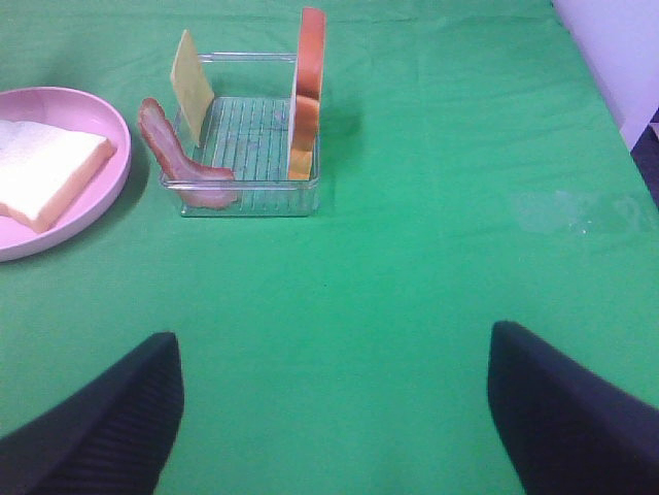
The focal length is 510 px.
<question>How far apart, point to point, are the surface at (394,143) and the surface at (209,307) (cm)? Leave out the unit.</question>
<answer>24.9</answer>
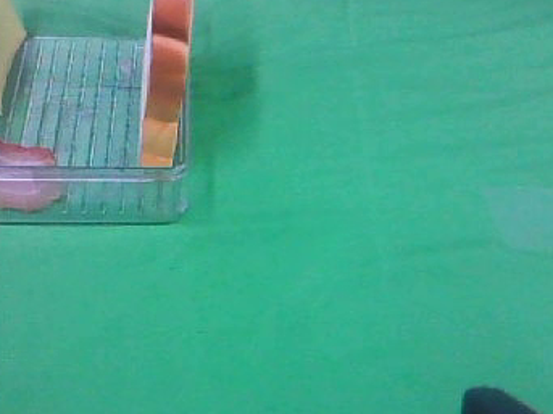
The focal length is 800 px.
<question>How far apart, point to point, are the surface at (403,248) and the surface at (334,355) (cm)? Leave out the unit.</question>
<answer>8.3</answer>
